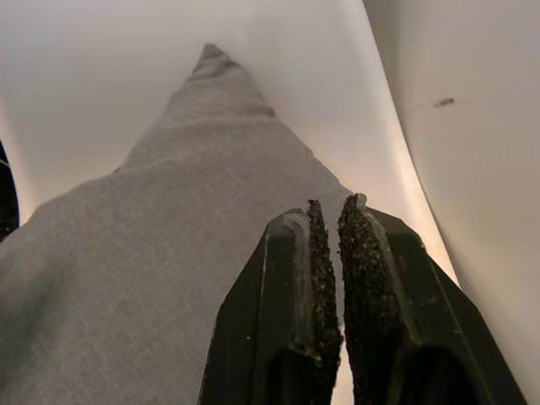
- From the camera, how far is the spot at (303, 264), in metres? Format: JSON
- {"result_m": 0.074}
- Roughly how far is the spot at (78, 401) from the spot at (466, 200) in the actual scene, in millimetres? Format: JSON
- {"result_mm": 300}
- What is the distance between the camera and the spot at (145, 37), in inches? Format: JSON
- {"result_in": 14.2}
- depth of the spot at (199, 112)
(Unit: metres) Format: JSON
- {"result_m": 0.342}
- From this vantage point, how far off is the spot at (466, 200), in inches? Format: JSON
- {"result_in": 12.5}
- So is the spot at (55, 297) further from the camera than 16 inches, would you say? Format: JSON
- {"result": false}
